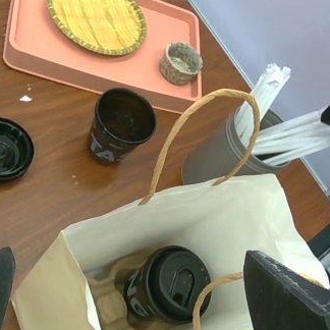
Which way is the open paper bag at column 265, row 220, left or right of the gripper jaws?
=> right
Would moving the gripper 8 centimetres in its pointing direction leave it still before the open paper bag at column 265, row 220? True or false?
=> True
